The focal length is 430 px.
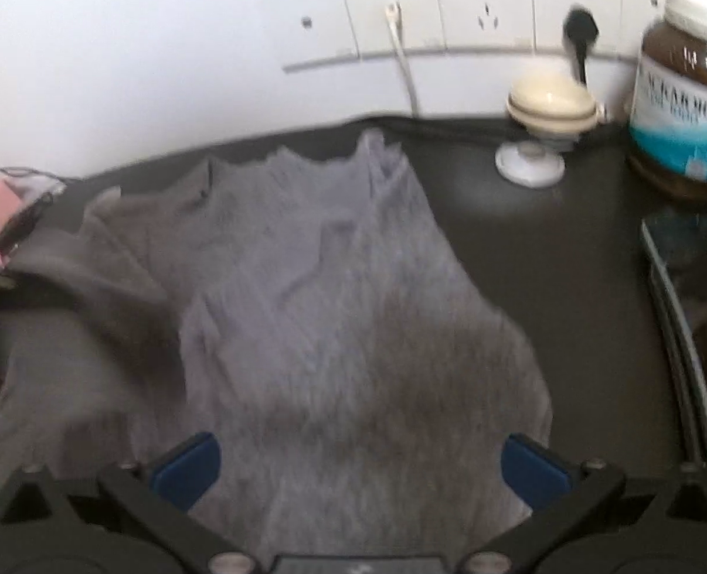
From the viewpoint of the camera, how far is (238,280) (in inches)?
11.40

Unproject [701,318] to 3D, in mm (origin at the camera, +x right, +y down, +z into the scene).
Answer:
(196, 11, 188)

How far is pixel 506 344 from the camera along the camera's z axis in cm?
20.6

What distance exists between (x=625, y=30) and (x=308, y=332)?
36.7cm

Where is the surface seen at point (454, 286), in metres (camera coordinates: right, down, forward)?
(0.055, -0.001, 0.234)

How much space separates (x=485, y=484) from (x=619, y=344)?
11.1cm

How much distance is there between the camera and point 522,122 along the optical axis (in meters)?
0.34

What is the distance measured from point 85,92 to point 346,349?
1.681 feet

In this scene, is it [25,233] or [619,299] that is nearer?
[619,299]

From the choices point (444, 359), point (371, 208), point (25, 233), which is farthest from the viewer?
point (25, 233)

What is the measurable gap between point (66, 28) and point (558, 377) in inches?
24.32

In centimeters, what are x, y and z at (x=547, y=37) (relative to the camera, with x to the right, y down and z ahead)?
(16.9, -22.8, 31.3)

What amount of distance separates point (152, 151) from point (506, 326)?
504 mm

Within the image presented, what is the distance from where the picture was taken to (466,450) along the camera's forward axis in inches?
7.24

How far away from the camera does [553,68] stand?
335 millimetres

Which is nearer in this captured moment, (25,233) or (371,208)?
(371,208)

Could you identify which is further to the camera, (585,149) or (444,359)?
(585,149)

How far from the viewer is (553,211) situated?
0.28m

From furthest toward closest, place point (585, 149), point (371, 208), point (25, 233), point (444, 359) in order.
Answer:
1. point (25, 233)
2. point (585, 149)
3. point (371, 208)
4. point (444, 359)

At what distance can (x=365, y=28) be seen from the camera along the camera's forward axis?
35.8 centimetres

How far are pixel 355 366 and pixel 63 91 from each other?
559 millimetres

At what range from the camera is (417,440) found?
0.623 feet

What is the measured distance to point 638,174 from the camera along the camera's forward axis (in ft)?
0.93
